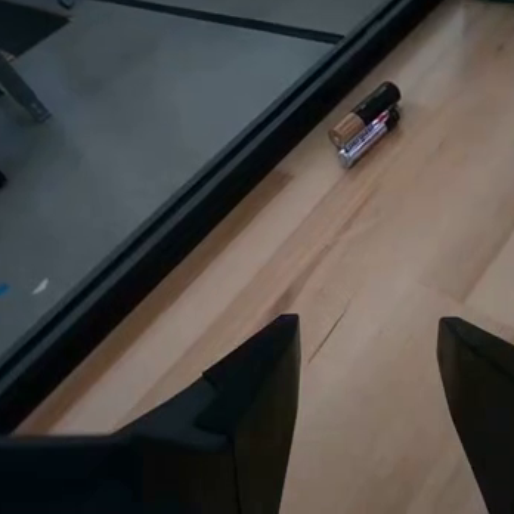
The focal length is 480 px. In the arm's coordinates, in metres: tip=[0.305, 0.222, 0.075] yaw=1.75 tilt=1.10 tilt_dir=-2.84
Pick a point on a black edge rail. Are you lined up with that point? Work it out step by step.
Black edge rail: pixel (19, 380)
Where the gripper would land if lowered straight down: (405, 451)
Offset right in the picture ≈ -0.159 m
Offset up in the picture ≈ 0.037 m
Picture right, in the arm's axes = (cos(yaw), sin(yaw)) = (cos(1.75), sin(1.75)) = (-0.178, 0.984)
Picture up, in the arm's axes = (-sin(yaw), cos(yaw)) = (-0.984, -0.178)
Move = offset right * picture right + offset up * picture up = -0.159 * (-0.178, 0.984) + 0.037 * (-0.984, -0.178) = (-0.008, -0.163) m
Goal = tip + move = (0.305, 0.222) + (-0.008, -0.163) = (0.297, 0.059) m
Distance to move = sqrt((-0.008)^2 + (-0.163)^2) = 0.163 m
Lined up (within 0.02 m)? 0.163 >= 0.02, so no
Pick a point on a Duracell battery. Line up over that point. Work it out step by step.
Duracell battery: pixel (381, 101)
Where the gripper would land if lowered straight down: (405, 451)
Offset right in the picture ≈ 0.010 m (as if seen from straight overhead; perspective puts the point's pixel left of the landing spot)
Offset up in the picture ≈ 0.177 m
Picture right, in the arm's axes = (cos(yaw), sin(yaw)) = (cos(1.75), sin(1.75)) = (-0.178, 0.984)
Picture up, in the arm's axes = (-sin(yaw), cos(yaw)) = (-0.984, -0.178)
Move = offset right * picture right + offset up * picture up = 0.010 * (-0.178, 0.984) + 0.177 * (-0.984, -0.178) = (-0.176, -0.022) m
Goal = tip + move = (0.305, 0.222) + (-0.176, -0.022) = (0.129, 0.200) m
Distance to move = sqrt((-0.176)^2 + (-0.022)^2) = 0.177 m
Lined up to begin with (within 0.02 m)? 0.177 >= 0.02, so no
